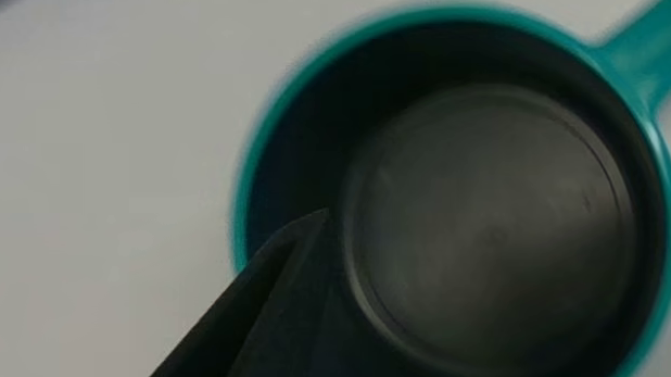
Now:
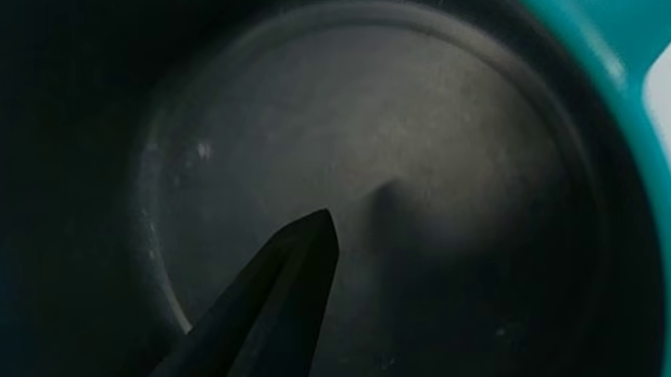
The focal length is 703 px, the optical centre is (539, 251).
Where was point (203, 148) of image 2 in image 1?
[386, 165]
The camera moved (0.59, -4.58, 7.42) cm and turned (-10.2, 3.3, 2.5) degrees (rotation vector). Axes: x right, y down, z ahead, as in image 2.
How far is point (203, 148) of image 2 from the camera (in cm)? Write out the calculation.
Same point in image 1: (386, 165)
Lens distortion: small
Corrected for the turn = (386, 165) rotated by (10.2, -3.3, -2.5) degrees = (329, 40)
Disparity in x = 329 - 203 = 126 px
Pixels from centre = 329 - 539 = -210 px
Depth = (focal length * move right - pixels from centre * move ahead) / disparity = (703 * 0.59 - (-210) * 7.42) / 126 = (414.77 - (-1558.2)) / 126 = 1972.97 / 126 = 15.7 cm
